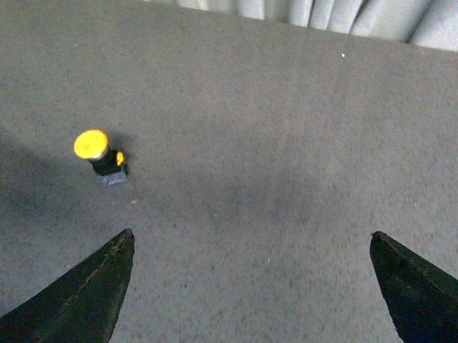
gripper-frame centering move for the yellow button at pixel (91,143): left by 15.7 centimeters, down by 5.4 centimeters
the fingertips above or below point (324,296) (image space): above
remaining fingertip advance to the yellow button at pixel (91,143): 20.5 centimeters
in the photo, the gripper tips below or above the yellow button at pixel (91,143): below
